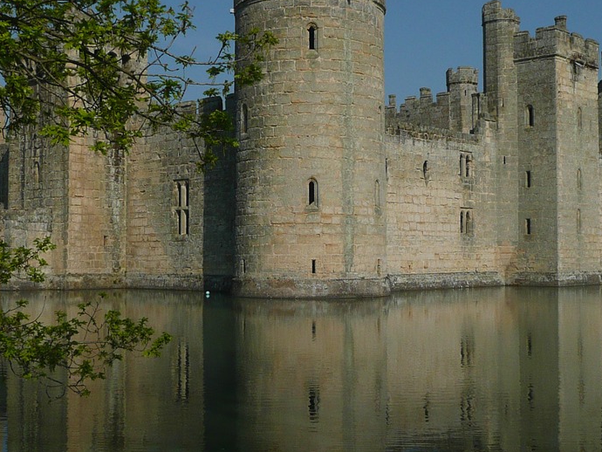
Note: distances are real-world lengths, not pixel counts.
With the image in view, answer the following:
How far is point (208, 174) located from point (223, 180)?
550 mm

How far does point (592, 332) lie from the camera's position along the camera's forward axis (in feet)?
57.3

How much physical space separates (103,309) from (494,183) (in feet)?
58.2

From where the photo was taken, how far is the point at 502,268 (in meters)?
35.0

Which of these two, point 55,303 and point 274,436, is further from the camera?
point 55,303

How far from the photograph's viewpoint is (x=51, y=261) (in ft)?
97.6

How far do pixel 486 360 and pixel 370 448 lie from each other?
5699 mm

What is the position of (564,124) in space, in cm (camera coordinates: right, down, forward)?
(982, -379, 3441)

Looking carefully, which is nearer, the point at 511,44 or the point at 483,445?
the point at 483,445

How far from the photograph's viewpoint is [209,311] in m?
22.3

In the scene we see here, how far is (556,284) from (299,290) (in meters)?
12.9

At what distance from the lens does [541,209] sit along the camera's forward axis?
34.4 m

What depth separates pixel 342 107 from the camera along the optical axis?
25.2 m

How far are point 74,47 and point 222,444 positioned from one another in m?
4.23

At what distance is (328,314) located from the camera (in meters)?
20.7

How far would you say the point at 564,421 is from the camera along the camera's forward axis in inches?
355

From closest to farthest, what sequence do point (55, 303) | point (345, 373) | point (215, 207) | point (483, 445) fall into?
1. point (483, 445)
2. point (345, 373)
3. point (55, 303)
4. point (215, 207)

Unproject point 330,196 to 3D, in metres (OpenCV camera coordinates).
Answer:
(0.79, -0.79, 25.02)

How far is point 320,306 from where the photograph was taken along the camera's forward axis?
2275cm

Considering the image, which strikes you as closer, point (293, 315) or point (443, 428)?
point (443, 428)

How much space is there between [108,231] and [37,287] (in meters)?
3.15

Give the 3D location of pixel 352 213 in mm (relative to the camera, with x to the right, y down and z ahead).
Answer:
(1403, -349, 25328)

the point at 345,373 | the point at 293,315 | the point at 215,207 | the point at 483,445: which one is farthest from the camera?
the point at 215,207
